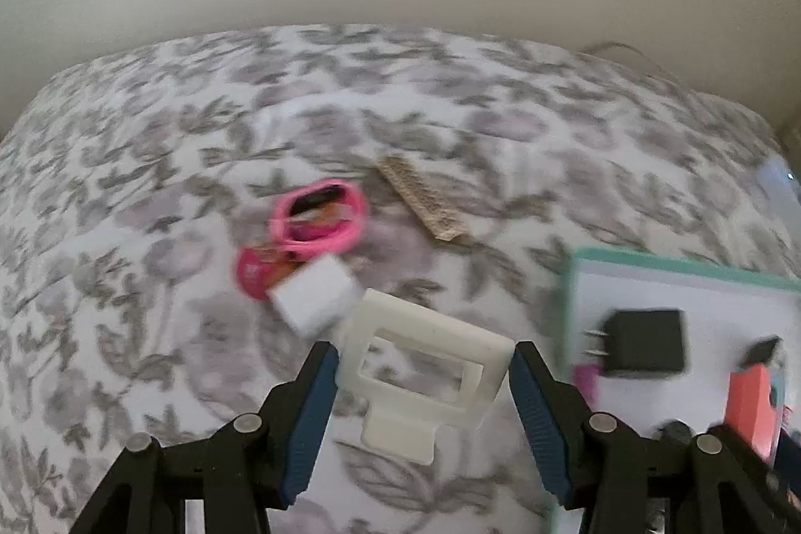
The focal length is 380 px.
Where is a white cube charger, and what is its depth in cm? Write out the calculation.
Position in the image: (314, 294)
Endpoints: (283, 320), (351, 273)
Size in the image = √((351 − 283)² + (320 − 273)²) = 83 px
Physical size ≈ 4.4 cm
Depth = focal length × physical size ÷ size in the image = 380 × 4.4 ÷ 83 = 20.1 cm
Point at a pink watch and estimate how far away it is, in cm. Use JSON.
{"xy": [319, 220], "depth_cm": 23.1}
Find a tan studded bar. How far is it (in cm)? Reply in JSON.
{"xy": [422, 204], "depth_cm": 25.5}
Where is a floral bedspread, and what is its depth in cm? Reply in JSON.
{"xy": [130, 322], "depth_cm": 22.3}
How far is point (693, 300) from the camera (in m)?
0.233
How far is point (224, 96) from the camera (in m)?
0.337
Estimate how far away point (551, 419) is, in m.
0.077
